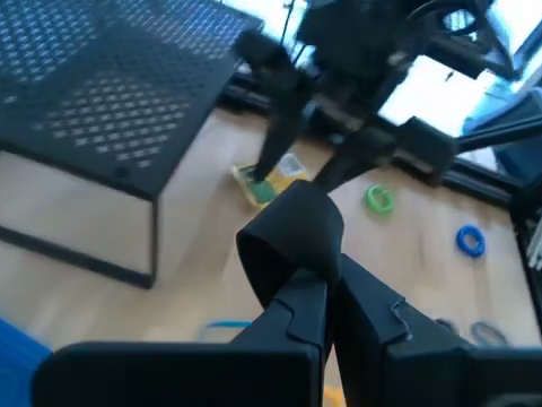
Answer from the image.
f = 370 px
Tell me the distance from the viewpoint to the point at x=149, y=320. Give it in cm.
35.8 cm
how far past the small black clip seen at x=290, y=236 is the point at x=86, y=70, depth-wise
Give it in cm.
23.0 cm
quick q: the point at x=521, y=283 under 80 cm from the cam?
yes
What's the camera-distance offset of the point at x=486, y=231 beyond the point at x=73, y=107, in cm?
26.7 cm
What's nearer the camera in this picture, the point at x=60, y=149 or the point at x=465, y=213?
the point at x=60, y=149
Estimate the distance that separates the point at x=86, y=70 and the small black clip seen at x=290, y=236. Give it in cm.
31.0 cm
